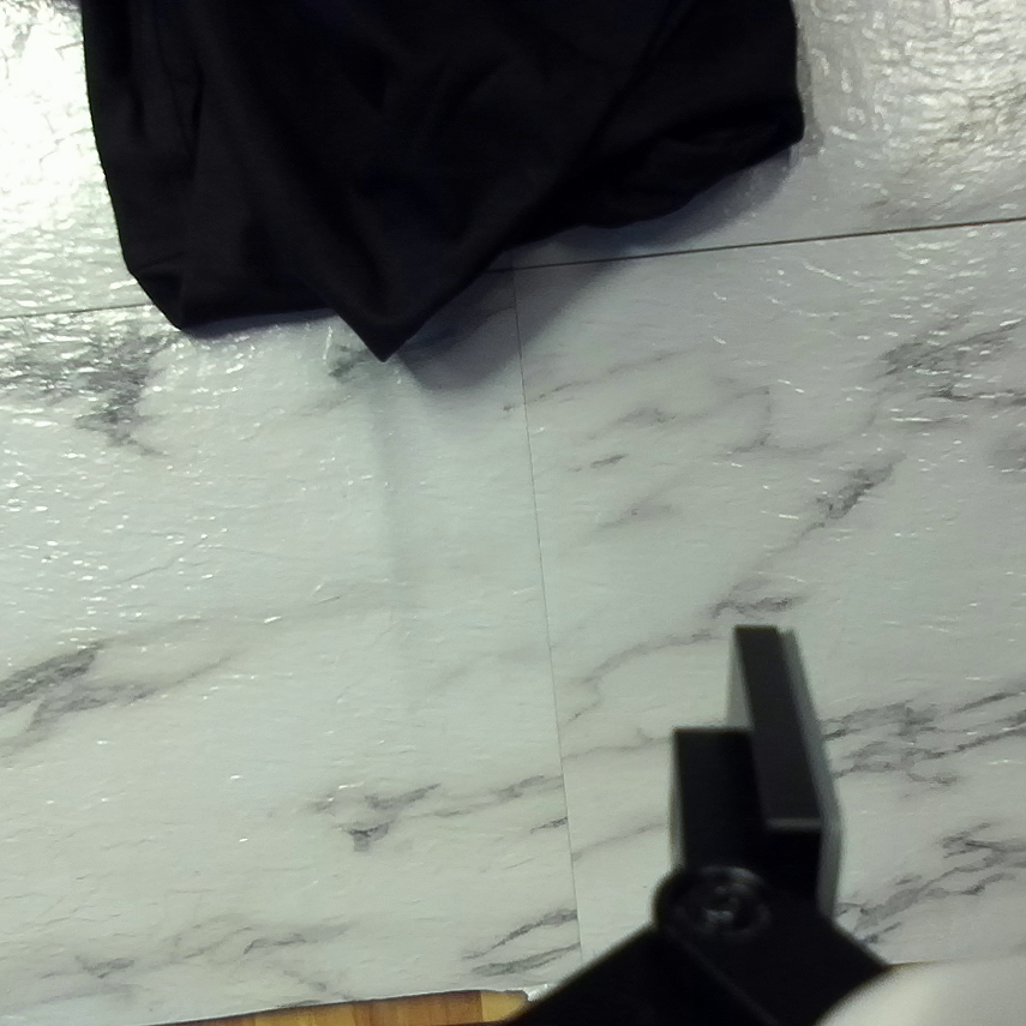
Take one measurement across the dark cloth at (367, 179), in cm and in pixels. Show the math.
True size: about 21.4 cm
Endpoints: (106, 179), (717, 179)
Size in the image = 717 - 106 = 611 px
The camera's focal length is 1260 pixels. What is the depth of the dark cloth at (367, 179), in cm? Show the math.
Distance from the camera = focal length * true size / size in the image = 1260 * 21.4 / 611 = 44.1 cm
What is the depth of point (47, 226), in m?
0.451
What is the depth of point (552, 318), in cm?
45.7
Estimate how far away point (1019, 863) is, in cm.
49.0
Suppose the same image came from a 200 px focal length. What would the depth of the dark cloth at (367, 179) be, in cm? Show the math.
Distance from the camera = focal length * true size / size in the image = 200 * 21.4 / 611 = 7.0 cm
